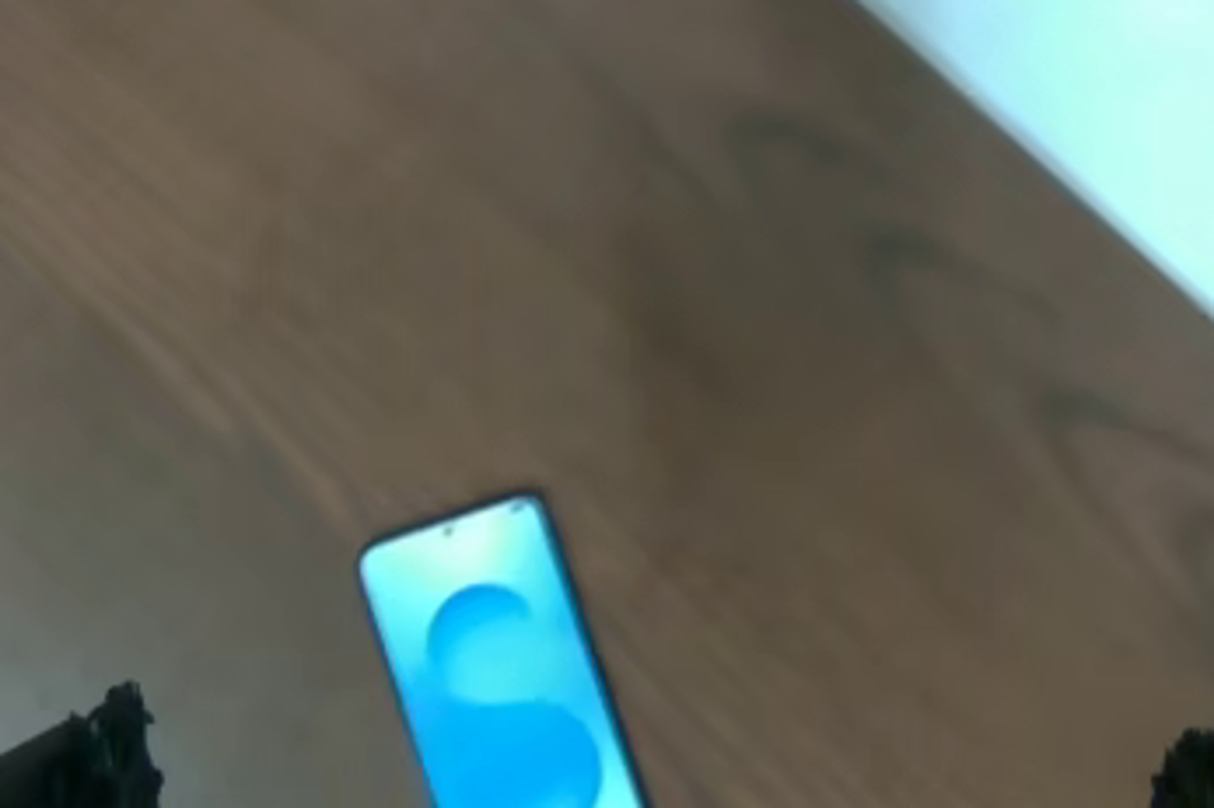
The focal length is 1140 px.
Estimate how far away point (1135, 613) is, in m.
0.528
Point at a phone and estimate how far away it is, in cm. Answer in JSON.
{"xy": [463, 578], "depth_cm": 44.1}
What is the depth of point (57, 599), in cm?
40.4
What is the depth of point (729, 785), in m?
0.458
